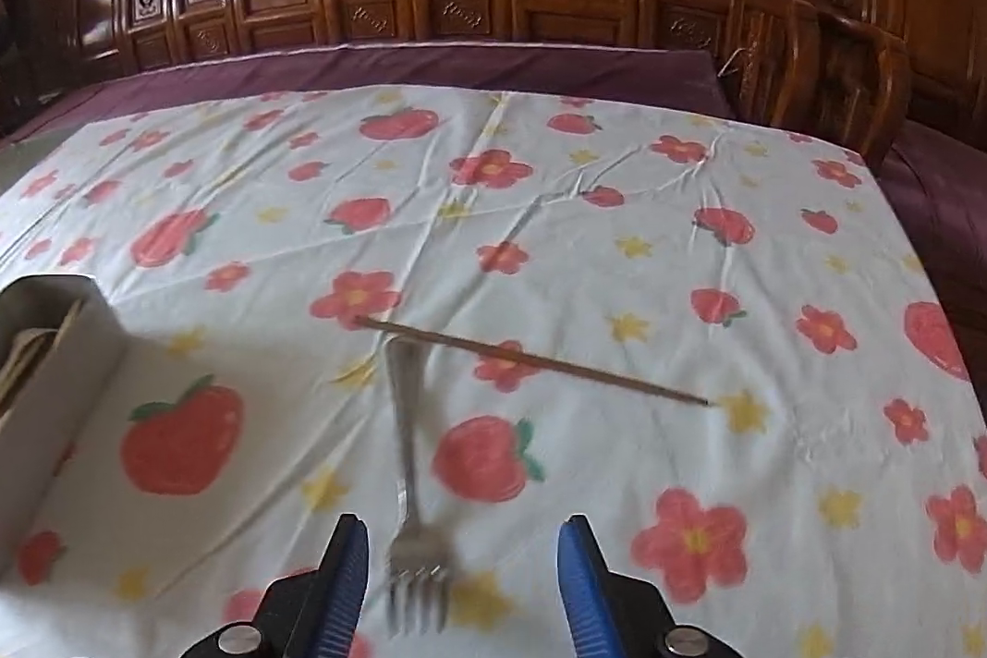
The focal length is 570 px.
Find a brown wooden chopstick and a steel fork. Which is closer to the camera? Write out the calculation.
Brown wooden chopstick: pixel (365, 322), depth: about 33.9 cm
Steel fork: pixel (417, 554), depth: about 24.5 cm
Depths: 24.5 < 33.9
Answer: steel fork
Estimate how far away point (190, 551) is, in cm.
25.0
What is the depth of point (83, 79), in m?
1.346
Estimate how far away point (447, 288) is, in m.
0.356
